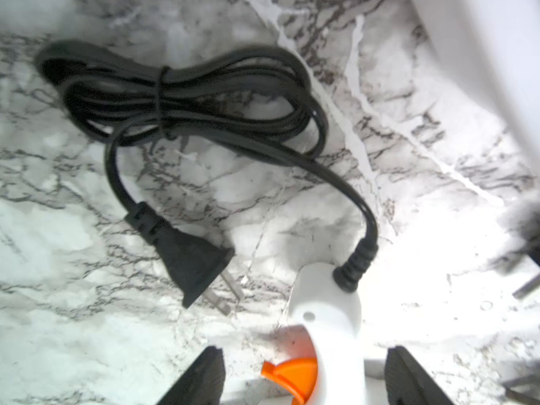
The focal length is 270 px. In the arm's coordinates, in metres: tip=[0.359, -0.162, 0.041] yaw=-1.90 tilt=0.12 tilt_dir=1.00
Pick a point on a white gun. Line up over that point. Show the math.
White gun: at (327, 329)
Spot straight below the gripper: (303, 331)
Offset right in the image ~ 0.009 m
Offset up in the image ~ 0.003 m
Image right, in the arm's axes = (cos(yaw), sin(yaw)) = (cos(-1.90), sin(-1.90)) = (-0.323, -0.946)
Image up, in the arm's axes = (-sin(yaw), cos(yaw)) = (0.946, -0.323)
Move = offset right * image right + offset up * image up = 0.009 * (-0.323, -0.946) + 0.003 * (0.946, -0.323) = (0.000, -0.009) m
Target = tip + move = (0.359, -0.162) + (0.000, -0.009) = (0.359, -0.171) m
Length of the move = sqrt(0.000**2 + (-0.009)**2) = 0.009 m
Lined up before moving (within 0.02 m)? 0.009 < 0.02, so yes
